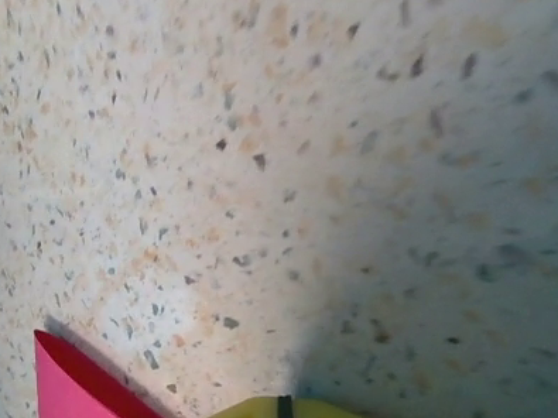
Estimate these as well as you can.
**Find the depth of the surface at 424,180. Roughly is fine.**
7 centimeters

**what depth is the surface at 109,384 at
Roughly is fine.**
13 centimeters

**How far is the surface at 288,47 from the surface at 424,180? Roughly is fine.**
3 centimeters

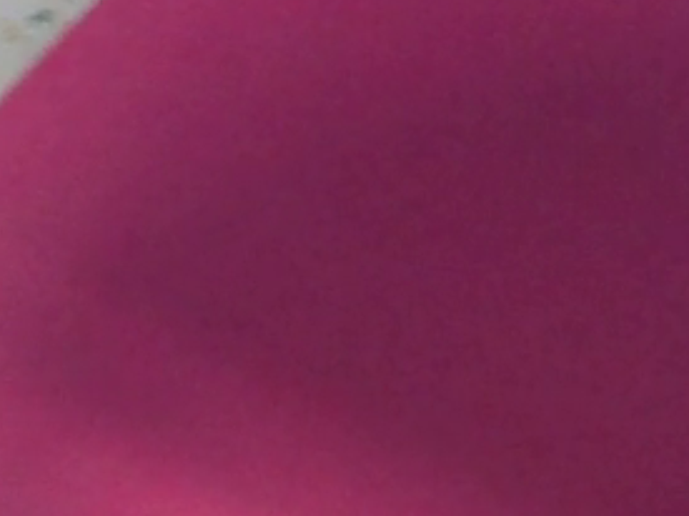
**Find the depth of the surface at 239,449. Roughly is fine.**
10 centimeters

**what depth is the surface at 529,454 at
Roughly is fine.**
10 centimeters

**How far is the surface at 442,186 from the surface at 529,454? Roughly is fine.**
3 centimeters

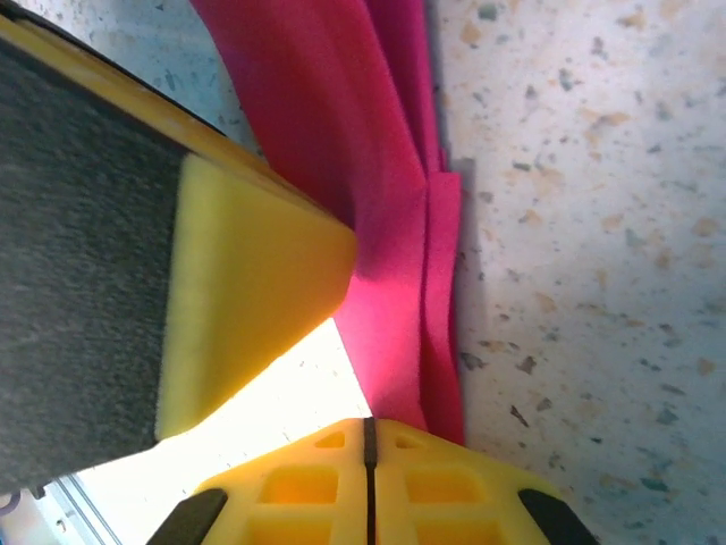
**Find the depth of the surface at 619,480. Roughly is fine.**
7 centimeters

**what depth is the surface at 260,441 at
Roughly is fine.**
13 centimeters

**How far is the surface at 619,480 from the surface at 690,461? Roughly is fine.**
1 centimeter

